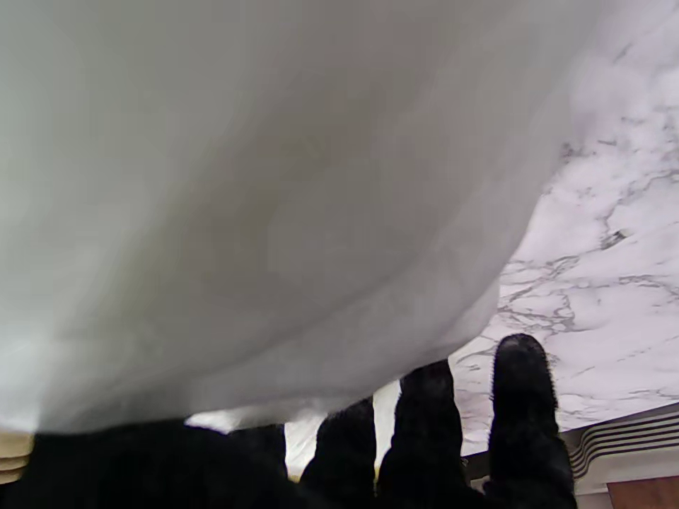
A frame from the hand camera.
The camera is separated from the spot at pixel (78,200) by 0.10 meters.
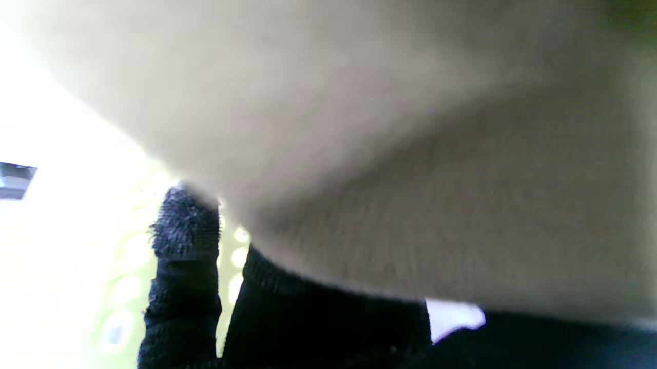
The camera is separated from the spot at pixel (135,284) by 0.13 meters.
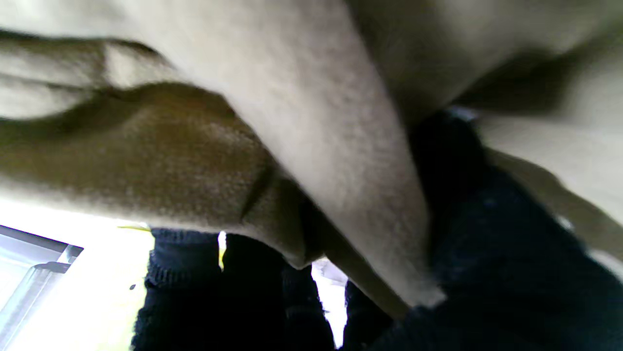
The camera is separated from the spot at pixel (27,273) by 0.42 meters.
